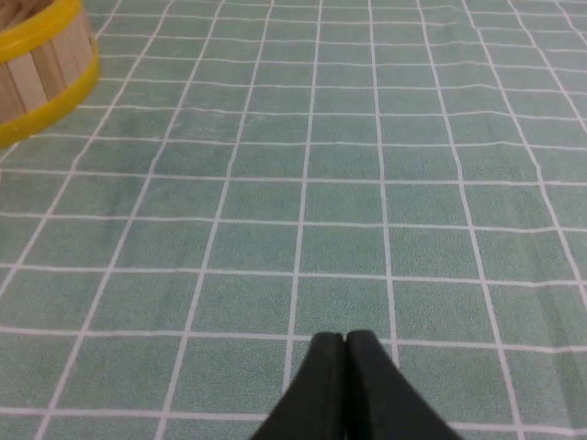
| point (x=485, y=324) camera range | 25cm |
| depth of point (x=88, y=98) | 42cm |
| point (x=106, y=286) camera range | 28cm |
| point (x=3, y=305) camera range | 27cm |
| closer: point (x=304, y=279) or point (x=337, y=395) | point (x=337, y=395) |
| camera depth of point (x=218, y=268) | 29cm |
